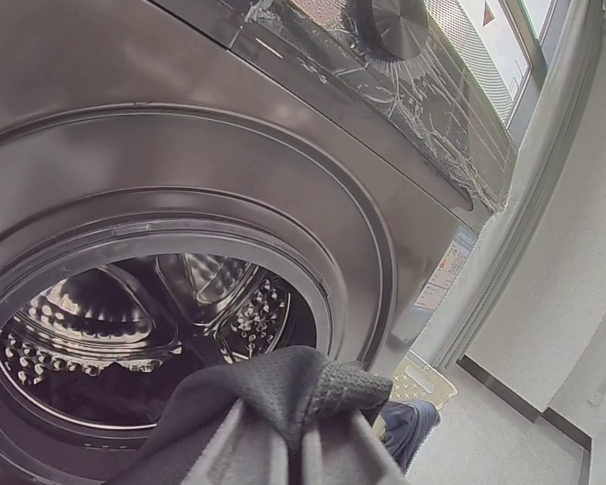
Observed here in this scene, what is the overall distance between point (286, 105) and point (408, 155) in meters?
0.116

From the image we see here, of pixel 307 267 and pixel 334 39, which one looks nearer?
pixel 334 39

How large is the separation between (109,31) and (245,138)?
95 millimetres

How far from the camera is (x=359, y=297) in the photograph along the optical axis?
31.8 cm

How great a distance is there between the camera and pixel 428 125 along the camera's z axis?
0.243 meters

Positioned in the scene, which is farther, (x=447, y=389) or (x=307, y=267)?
(x=447, y=389)

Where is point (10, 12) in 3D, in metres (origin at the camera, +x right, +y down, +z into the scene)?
(-0.127, -0.094, 0.092)

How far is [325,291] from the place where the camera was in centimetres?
28.7

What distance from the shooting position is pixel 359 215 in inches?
10.43

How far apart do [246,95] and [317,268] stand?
0.488ft

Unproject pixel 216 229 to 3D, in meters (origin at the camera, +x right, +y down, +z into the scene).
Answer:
(-0.054, -0.007, 0.208)

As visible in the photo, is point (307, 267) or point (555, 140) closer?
point (307, 267)

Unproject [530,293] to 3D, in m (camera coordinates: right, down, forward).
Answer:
(1.475, 0.374, 1.994)

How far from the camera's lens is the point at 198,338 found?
60.8cm

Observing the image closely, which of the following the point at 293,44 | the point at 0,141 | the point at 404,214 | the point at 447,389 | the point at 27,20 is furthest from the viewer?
the point at 447,389

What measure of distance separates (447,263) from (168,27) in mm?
352

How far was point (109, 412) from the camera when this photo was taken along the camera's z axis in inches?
13.38

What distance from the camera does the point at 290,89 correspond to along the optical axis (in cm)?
18.0

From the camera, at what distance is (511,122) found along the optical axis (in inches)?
69.78

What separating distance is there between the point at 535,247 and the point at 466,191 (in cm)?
217.0

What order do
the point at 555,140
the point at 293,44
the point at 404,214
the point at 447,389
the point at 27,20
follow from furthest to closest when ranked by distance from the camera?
the point at 555,140 → the point at 447,389 → the point at 404,214 → the point at 293,44 → the point at 27,20

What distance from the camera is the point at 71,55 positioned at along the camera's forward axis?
0.383 ft

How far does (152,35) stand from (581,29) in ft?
8.205
